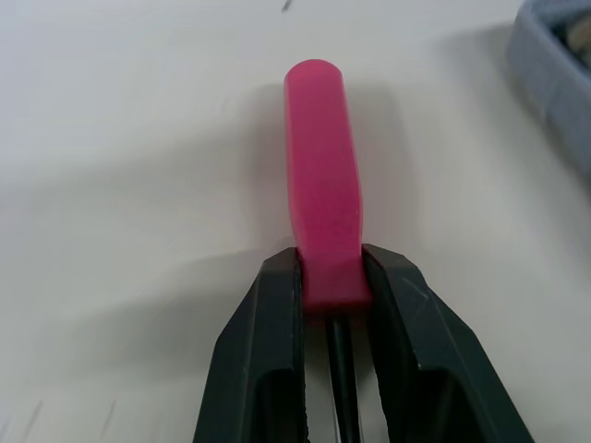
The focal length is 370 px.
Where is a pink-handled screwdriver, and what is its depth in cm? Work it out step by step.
Pixel: (323, 202)
Edges: (299, 254), (360, 248)
Size in the image = √((360 - 299)² + (254 - 248)²) = 61 px
Real size ≈ 1.5 cm
Distance = focal length × real size / size in the image = 370 × 1.5 / 61 = 9.1 cm
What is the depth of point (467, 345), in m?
0.062
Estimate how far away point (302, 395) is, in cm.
6.1
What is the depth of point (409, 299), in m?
0.068
